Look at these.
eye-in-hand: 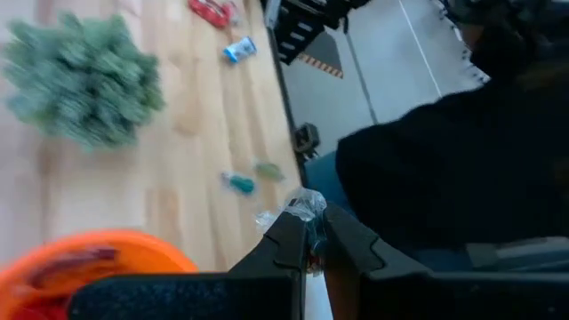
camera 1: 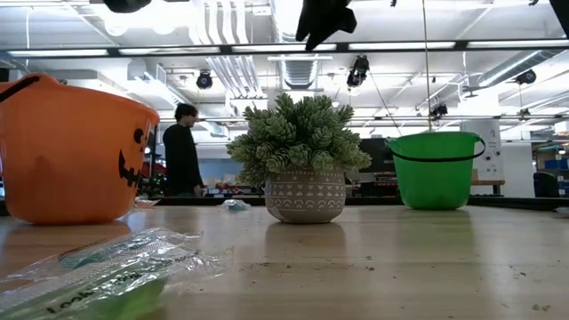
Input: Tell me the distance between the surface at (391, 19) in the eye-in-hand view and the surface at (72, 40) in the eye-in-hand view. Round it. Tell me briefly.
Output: Straight line: 419 centimetres.
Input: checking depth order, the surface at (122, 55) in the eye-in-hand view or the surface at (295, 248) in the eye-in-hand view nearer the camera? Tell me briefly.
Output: Looks like the surface at (295, 248) in the eye-in-hand view.
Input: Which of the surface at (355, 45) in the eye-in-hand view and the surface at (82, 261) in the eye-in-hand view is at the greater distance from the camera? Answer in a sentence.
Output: The surface at (355, 45) in the eye-in-hand view is farther.
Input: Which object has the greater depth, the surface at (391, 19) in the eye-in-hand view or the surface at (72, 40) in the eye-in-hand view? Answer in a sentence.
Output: The surface at (391, 19) in the eye-in-hand view, it's more distant.
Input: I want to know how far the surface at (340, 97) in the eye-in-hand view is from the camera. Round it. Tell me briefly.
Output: Roughly 232 centimetres from the viewpoint.
